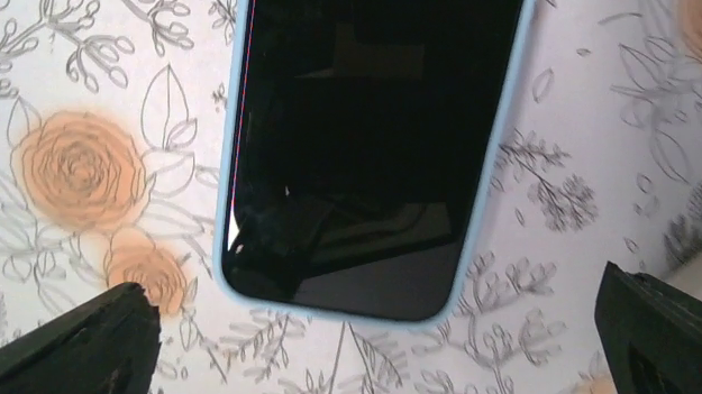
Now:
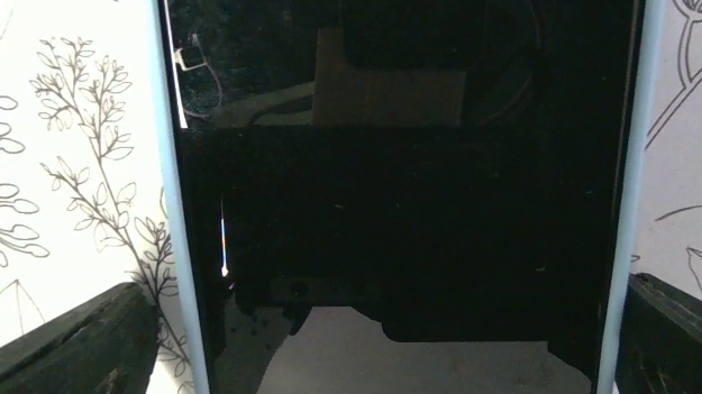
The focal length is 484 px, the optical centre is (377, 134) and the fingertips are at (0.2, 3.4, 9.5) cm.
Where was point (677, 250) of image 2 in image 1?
[614, 46]
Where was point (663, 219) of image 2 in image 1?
[603, 23]
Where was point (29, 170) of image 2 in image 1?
out of view
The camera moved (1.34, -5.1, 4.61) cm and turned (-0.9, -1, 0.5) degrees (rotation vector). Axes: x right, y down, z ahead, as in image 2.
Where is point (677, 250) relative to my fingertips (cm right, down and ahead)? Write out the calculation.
Same point in image 1: (614, 46)
Lens distortion: small
With the camera's turn undone = (614, 46) rotated by (0.9, 1, -0.5) degrees = (624, 35)
Shift in y = 35 - 250 = -215 px
Pixels from centre = 35 - 134 = -99 px
Depth = (focal length · move down - pixels from centre · move ahead) / shift = (484 · (-5.1) - (-99) · 4.61) / (-215) = (-2468.4 - (-456.39)) / (-215) = -2012.01 / (-215) = 9.4 cm
Right of the camera = (x - centre x) · depth / focal length = (677 - 377) · 9.4 / 484 = 5.8 cm
Down from the camera = (y - centre y) · depth / focal length = (250 - 134) · 9.4 / 484 = 2.3 cm
Offset = (right, down, depth) - fingertips = (5.8, 2.3, 9.4) - (0.2, 3.4, 9.5) = (5.6, -1.1, -0.1) cm
Between the fingers? no
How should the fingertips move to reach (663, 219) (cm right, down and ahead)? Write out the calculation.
Same point in image 1: (603, 23)
Lens distortion: small
With the camera's turn undone = (603, 23) rotated by (0.9, 1, -0.5) degrees = (613, 12)
Shift in y = 12 - 219 = -207 px
Pixels from centre = 12 - 134 = -122 px
Depth = (focal length · move down - pixels from centre · move ahead) / shift = (484 · (-5.1) - (-122) · 4.61) / (-207) = (-2468.4 - (-562.42)) / (-207) = -1905.98 / (-207) = 9.2 cm
Right of the camera = (x - centre x) · depth / focal length = (663 - 377) · 9.2 / 484 = 5.4 cm
Down from the camera = (y - centre y) · depth / focal length = (219 - 134) · 9.2 / 484 = 1.6 cm
Offset = (right, down, depth) - fingertips = (5.4, 1.6, 9.2) - (0.2, 3.4, 9.5) = (5.2, -1.8, -0.3) cm
Between the fingers? no
